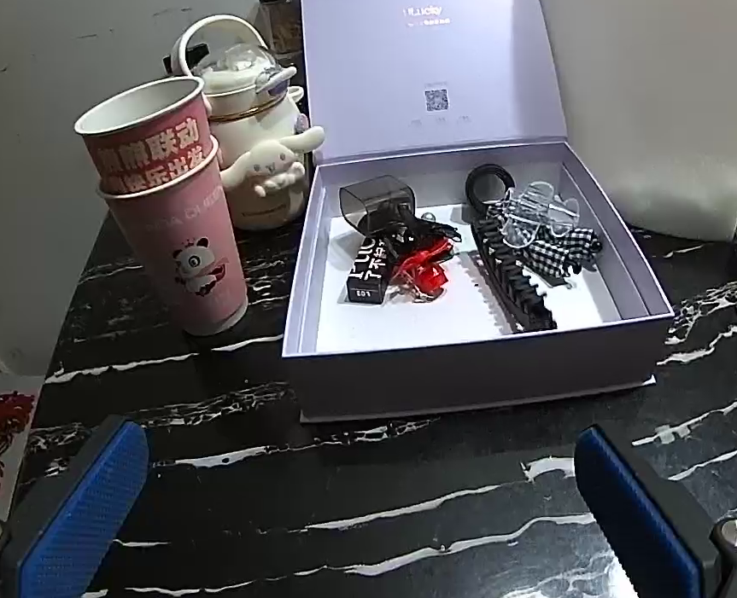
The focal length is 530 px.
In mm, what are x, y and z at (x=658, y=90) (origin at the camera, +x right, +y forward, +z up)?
(232, 348, 162)

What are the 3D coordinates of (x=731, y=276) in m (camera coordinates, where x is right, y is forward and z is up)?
(0.294, 0.351, 0.014)

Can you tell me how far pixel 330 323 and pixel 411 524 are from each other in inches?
6.35

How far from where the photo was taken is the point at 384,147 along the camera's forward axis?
43.6 centimetres

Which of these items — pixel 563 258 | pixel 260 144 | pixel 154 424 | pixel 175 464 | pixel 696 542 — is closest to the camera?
pixel 696 542

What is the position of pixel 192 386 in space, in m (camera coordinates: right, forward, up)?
(-0.123, 0.350, -0.062)

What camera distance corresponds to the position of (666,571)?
0.222 ft

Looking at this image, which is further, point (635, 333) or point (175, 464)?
point (175, 464)

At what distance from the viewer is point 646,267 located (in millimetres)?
293

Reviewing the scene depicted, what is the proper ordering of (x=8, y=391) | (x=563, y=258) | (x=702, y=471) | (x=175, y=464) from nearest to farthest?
(x=702, y=471) → (x=175, y=464) → (x=563, y=258) → (x=8, y=391)

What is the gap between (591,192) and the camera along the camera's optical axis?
1.247ft

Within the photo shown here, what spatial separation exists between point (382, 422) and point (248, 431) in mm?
84

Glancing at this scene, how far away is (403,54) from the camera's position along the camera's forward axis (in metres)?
0.429

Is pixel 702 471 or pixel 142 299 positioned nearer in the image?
pixel 702 471

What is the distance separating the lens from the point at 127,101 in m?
0.321

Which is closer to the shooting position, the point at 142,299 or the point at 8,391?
the point at 142,299

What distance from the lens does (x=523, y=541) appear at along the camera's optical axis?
0.240 metres

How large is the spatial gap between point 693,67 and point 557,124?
0.135m

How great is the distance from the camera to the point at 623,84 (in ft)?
1.207

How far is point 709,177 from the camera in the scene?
355 millimetres

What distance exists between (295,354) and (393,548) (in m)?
0.116

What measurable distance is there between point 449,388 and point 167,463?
0.180 meters

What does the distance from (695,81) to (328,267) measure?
1.094 feet
